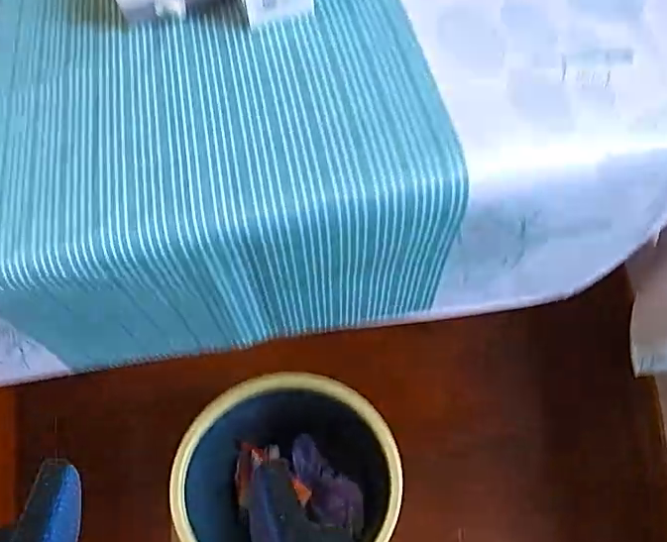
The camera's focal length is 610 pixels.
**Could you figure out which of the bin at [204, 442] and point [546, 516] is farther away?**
Point [546, 516], it's more distant.

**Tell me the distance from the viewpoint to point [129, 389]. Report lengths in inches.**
It's roughly 35.0 inches from the lens.

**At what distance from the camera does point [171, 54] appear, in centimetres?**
Approximately 29.1 centimetres.

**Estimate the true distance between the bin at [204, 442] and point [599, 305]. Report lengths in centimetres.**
Best guess: 64.4 centimetres.

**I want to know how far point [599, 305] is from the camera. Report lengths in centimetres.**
The camera is 91.6 centimetres from point [599, 305].

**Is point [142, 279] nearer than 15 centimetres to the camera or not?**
No

